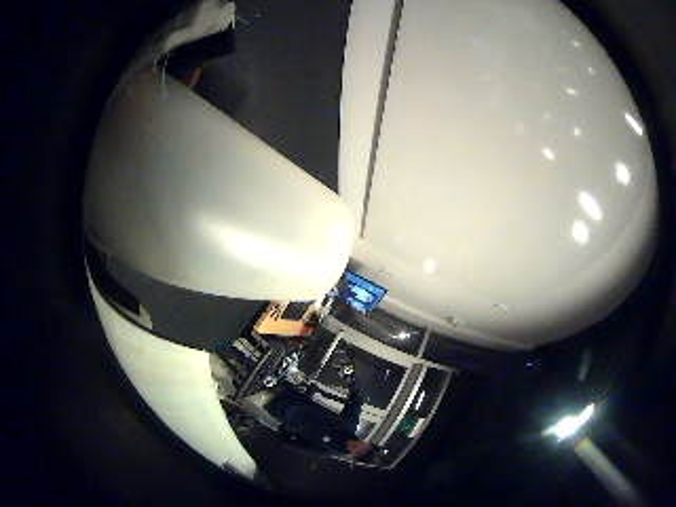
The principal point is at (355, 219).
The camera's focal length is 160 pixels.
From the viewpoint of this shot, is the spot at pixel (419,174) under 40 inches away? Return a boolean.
True

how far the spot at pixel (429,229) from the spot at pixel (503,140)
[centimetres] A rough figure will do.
Around 49 centimetres.

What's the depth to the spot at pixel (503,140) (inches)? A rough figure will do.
I'd say 15 inches.

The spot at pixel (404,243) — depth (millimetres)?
Estimated at 893 millimetres.

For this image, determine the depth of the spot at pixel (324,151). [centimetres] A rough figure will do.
The camera is 56 centimetres from the spot at pixel (324,151).

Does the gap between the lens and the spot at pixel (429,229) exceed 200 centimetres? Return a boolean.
False

